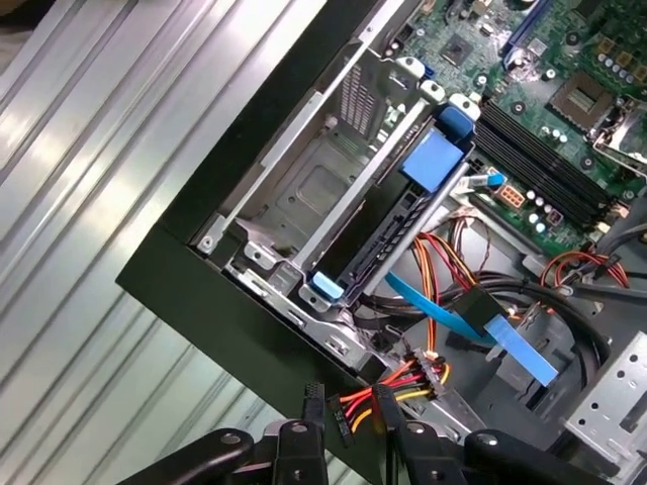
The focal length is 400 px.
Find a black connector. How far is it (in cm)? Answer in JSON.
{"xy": [339, 417], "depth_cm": 17.6}
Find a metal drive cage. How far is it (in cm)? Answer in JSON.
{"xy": [303, 187], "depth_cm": 36.2}
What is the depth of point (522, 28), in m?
0.340
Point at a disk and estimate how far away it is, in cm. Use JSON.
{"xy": [394, 226], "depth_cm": 21.0}
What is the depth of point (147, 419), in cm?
37.2
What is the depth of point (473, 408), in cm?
34.4
